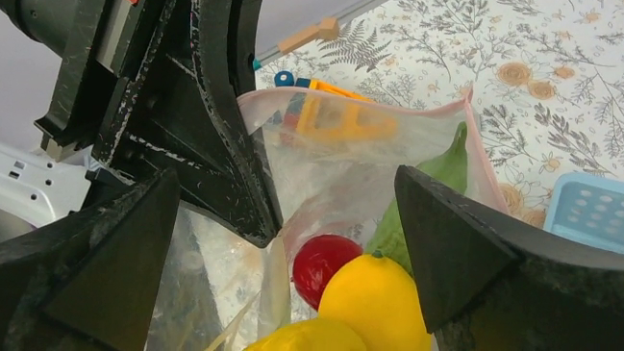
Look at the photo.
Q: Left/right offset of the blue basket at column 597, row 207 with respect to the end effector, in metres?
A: right by 0.273 m
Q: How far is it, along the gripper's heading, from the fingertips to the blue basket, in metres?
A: ~0.096 m
